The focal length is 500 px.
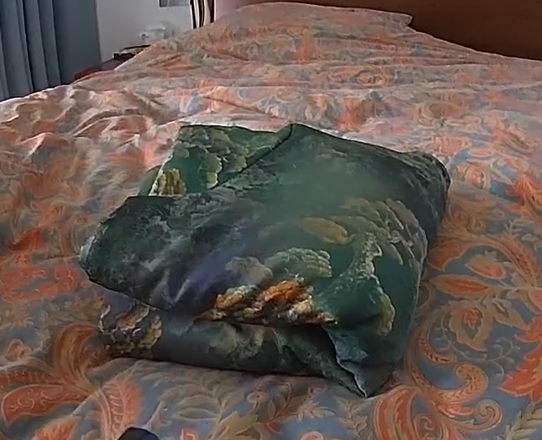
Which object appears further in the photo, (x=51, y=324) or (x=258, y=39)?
(x=258, y=39)

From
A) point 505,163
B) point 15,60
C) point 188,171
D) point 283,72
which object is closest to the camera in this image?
point 188,171

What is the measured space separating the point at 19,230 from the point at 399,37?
1.63 meters

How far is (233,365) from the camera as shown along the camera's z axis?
0.40 metres

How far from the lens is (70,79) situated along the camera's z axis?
8.602ft

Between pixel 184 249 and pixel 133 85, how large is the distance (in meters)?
1.19

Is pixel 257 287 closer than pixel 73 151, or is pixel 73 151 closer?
pixel 257 287

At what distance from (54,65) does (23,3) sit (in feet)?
1.41

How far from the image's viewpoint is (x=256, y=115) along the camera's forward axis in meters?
1.06

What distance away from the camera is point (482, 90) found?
1338 millimetres

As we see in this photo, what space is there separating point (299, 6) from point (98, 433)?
1957 millimetres

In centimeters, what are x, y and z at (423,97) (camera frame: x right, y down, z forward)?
(38.3, -32.7, 122.0)

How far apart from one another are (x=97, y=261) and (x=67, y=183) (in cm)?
40.7

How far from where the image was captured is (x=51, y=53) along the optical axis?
242.7 centimetres

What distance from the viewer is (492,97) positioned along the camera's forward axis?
1.27 meters

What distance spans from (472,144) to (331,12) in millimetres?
1277

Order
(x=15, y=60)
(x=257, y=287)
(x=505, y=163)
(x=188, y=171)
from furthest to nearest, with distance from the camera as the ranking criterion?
(x=15, y=60), (x=505, y=163), (x=188, y=171), (x=257, y=287)

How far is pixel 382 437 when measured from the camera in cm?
33.0

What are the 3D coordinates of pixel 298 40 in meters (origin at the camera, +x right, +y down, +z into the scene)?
(0.079, -0.658, 1.744)

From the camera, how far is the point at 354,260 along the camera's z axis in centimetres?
37.7

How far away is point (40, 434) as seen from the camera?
0.34 m

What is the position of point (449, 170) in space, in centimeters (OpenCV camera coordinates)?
(28.2, -8.4, 75.6)

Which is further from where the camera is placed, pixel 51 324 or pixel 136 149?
pixel 136 149
